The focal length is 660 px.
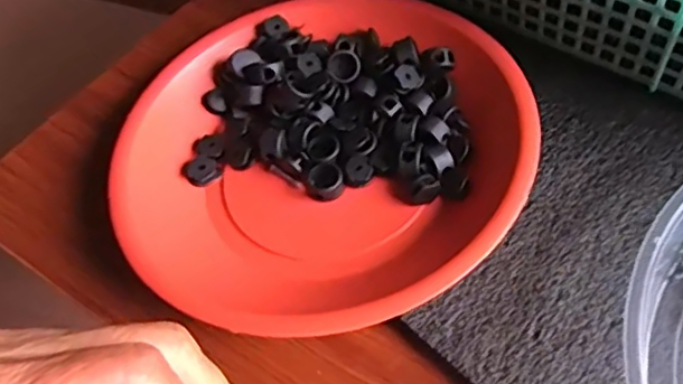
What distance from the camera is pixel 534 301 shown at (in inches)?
11.04

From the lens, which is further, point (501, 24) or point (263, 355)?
point (501, 24)

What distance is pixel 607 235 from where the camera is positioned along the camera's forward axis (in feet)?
0.960

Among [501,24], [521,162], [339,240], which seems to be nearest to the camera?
[521,162]

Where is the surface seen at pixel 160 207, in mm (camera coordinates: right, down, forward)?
(-83, 7, 317)

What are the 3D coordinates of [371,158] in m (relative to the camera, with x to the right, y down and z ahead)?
(0.015, -0.016, 0.317)

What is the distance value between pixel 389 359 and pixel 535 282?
0.073 metres

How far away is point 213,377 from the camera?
202 mm

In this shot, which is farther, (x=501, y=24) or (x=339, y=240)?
(x=501, y=24)

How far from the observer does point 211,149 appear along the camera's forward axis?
33.9cm

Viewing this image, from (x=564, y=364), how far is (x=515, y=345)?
0.021 metres

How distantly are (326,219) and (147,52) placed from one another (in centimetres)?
16.6

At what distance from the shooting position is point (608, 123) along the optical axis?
0.325 metres

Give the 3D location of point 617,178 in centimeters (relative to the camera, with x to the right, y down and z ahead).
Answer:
(13.5, -0.7, 30.8)

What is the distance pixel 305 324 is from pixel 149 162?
123 millimetres

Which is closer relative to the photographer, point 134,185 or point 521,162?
point 521,162

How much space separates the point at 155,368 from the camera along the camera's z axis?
177 mm

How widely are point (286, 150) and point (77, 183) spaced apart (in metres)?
0.113

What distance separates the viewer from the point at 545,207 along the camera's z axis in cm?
30.3

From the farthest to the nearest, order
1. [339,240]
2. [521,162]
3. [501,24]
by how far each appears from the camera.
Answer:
[501,24], [339,240], [521,162]

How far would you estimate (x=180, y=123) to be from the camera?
34.6 cm

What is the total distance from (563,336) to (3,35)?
1.644m

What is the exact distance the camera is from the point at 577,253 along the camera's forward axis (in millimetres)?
290
